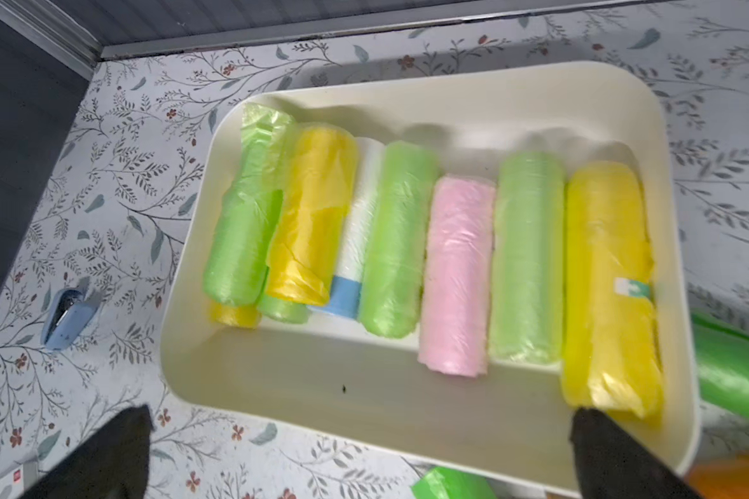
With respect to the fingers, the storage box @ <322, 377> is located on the left.
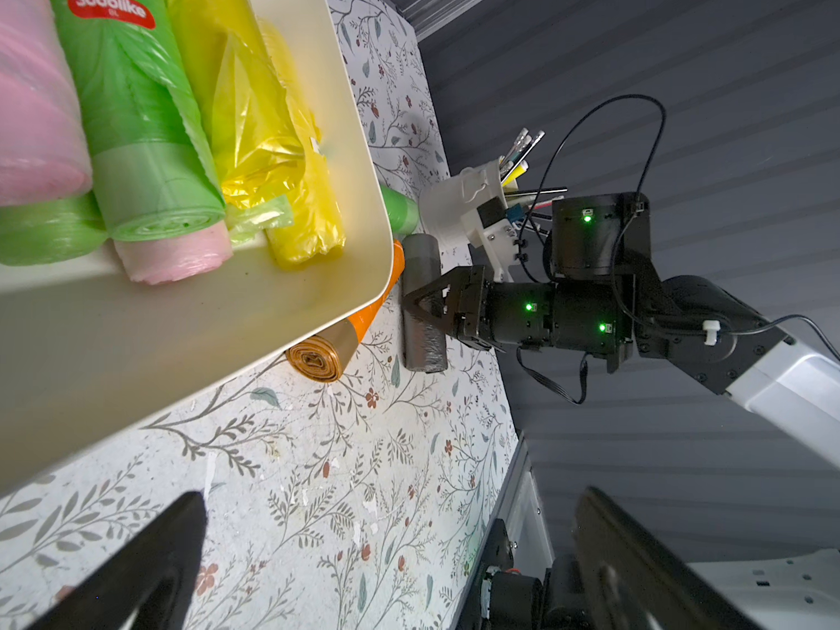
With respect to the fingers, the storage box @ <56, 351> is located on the left.
